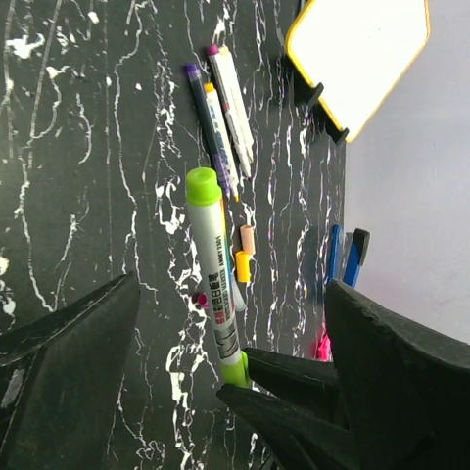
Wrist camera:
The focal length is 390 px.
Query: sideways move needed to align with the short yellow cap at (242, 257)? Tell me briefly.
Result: About 0.9 centimetres to the right.
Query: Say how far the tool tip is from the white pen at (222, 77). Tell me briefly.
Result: My estimate: 24.5 centimetres.
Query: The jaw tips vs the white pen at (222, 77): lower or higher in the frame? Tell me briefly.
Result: In the frame, the jaw tips appear lower than the white pen at (222, 77).
